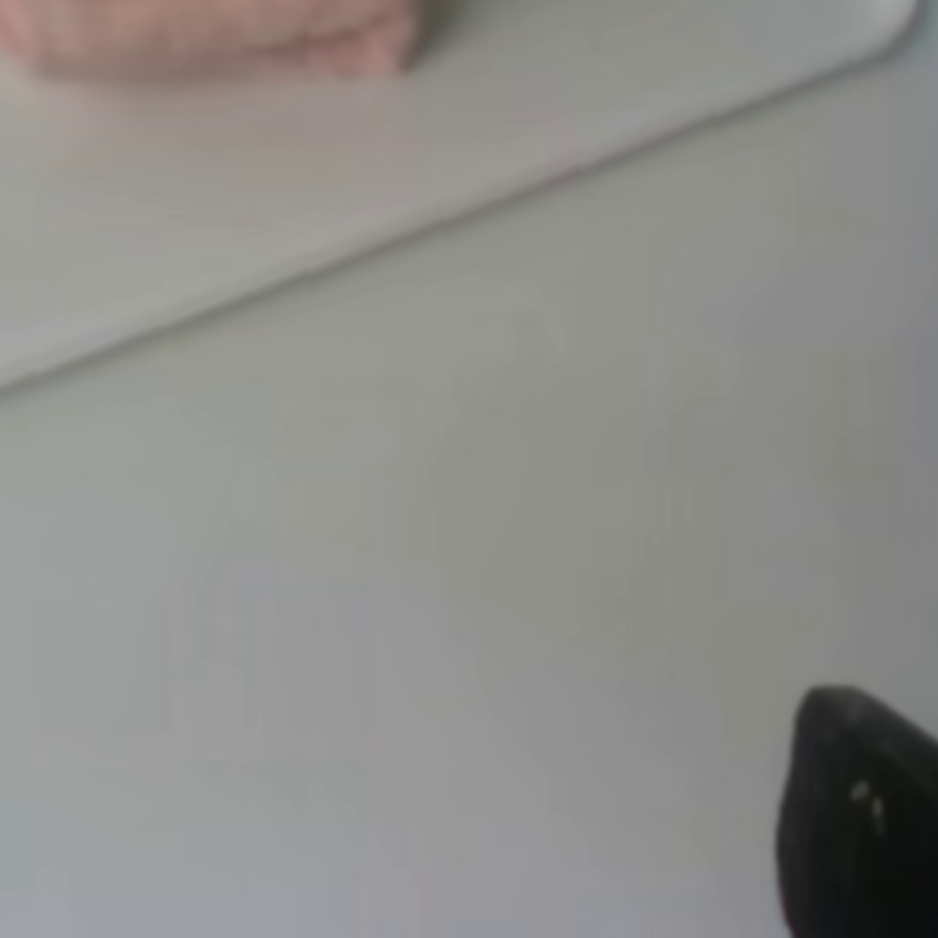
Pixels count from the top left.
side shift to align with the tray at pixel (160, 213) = Left 5 centimetres.
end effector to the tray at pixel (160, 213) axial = 26 centimetres.
